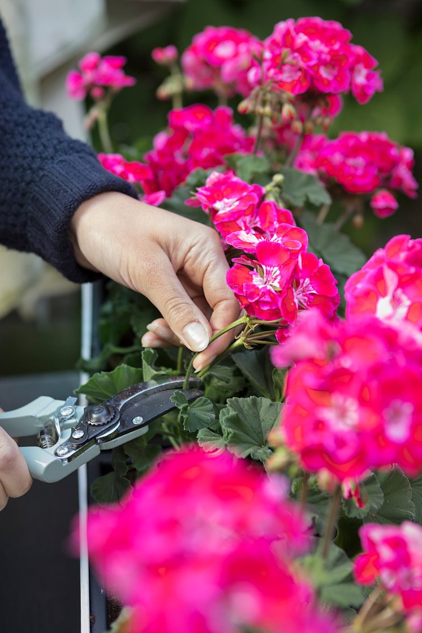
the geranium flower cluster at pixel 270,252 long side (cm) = 11.2
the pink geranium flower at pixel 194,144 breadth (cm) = 8.2
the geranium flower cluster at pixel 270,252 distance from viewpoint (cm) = 56.1
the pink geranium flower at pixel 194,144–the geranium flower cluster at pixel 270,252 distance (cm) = 26.7
